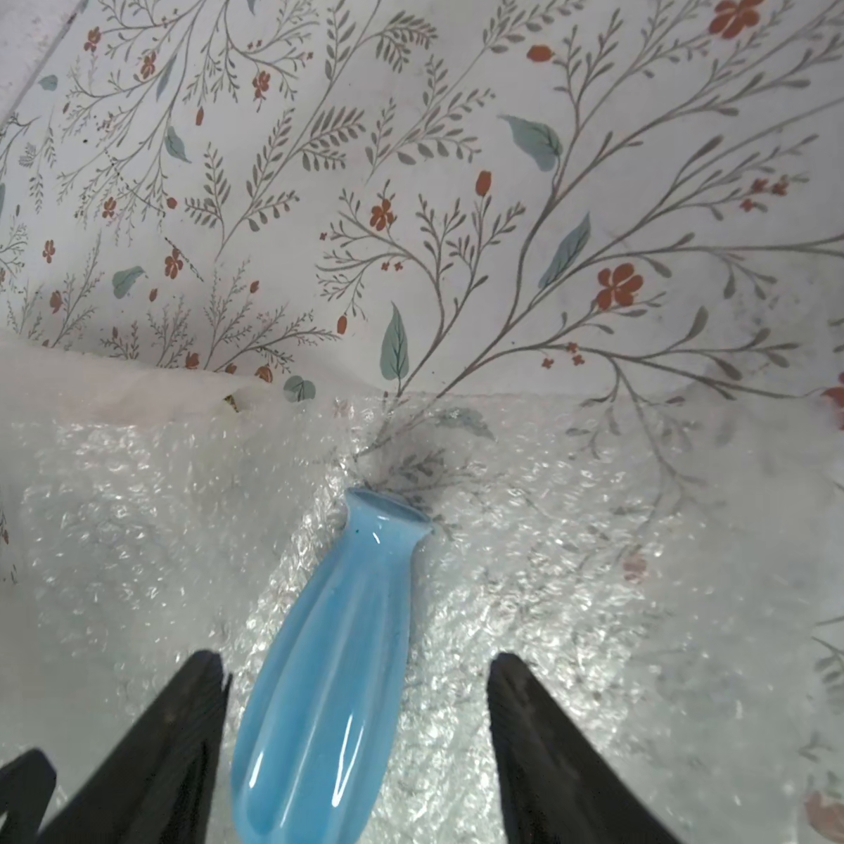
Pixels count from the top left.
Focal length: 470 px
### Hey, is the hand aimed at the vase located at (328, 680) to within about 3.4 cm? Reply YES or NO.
NO

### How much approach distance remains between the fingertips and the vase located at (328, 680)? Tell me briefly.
4.8 cm more.

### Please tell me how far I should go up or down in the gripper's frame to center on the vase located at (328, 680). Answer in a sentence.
The gripper should go 6.6 cm down.

